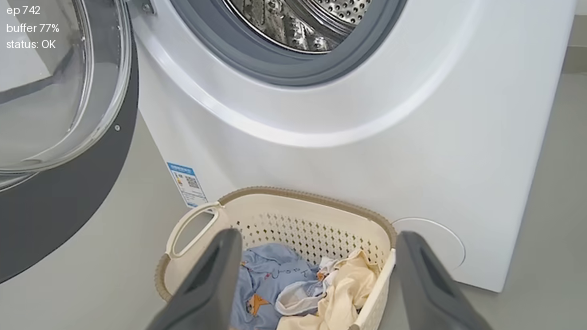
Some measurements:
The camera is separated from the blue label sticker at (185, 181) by 732 mm.
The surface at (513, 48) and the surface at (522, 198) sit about 162 mm from each other.
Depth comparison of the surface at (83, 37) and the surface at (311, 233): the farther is the surface at (311, 233).
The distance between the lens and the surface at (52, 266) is 736 mm.
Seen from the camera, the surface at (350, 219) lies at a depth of 536 mm.
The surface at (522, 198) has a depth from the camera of 402 mm.
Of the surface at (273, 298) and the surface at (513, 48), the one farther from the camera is the surface at (273, 298).
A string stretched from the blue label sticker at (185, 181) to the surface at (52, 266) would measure 294 mm.
